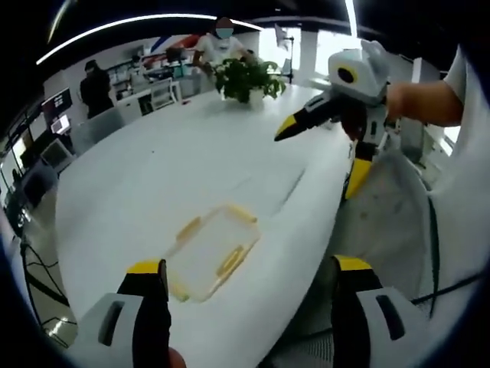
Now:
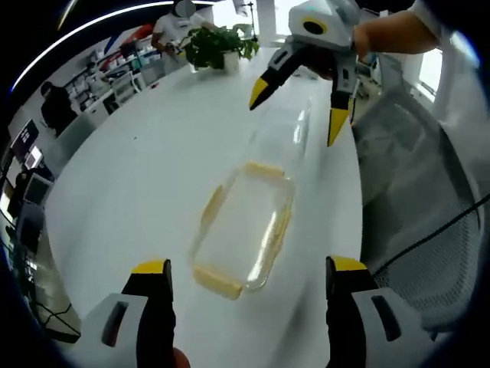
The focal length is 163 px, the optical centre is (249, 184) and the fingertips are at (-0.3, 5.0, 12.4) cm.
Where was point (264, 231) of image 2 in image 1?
[219, 262]
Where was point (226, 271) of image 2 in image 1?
[184, 281]
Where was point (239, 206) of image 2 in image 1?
[208, 237]
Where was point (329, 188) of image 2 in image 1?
[292, 244]
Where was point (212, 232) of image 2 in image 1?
[183, 250]
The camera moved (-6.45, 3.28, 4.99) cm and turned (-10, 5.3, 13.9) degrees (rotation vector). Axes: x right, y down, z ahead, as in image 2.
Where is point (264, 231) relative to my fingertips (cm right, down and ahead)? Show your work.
In image 1: (219, 262)
Lens distortion: small
With the camera's turn undone = (219, 262) rotated by (10, -5.3, -13.9) degrees = (221, 237)
Parallax in x = 221 - 264 = -43 px
Pixels from centre = 221 - 249 = -28 px
Depth = (focal length * move right - pixels from centre * move ahead) / parallax = (163 * (-6.45) - (-28) * 4.99) / (-43) = (-1051.35 - (-139.72)) / (-43) = -911.63 / (-43) = 21.2 cm
Right of the camera ≈ 2.1 cm
Down from the camera ≈ 6.4 cm
From the fingertips = (right, down, depth) - fingertips = (2.1, 6.4, 21.2) - (-0.3, 5.0, 12.4) = (2.4, 1.4, 8.8) cm
Would the fingertips close on that exact spot? no
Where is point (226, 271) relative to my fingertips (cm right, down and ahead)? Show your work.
In image 1: (184, 281)
Lens distortion: too large to triangulate
Depth by eye ≈ 18.5 cm
Right of the camera ≈ -2.8 cm
Down from the camera ≈ 11.1 cm
From the fingertips = (right, down, depth) - fingertips = (-2.8, 11.1, 18.5) - (-0.3, 5.0, 12.4) = (-2.5, 6.1, 6.1) cm
Would the fingertips close on that exact spot? no
